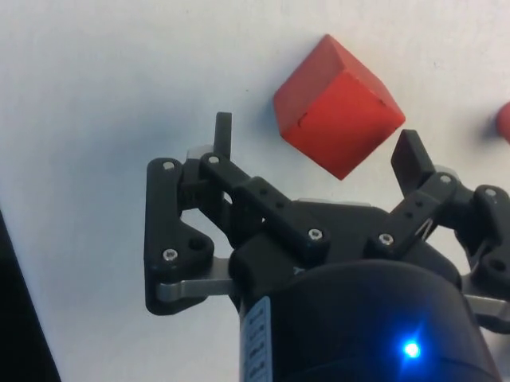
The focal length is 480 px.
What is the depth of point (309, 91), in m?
0.258
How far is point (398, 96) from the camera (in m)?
0.304
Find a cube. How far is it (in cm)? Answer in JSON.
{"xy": [336, 104], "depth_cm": 24.8}
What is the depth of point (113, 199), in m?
0.340
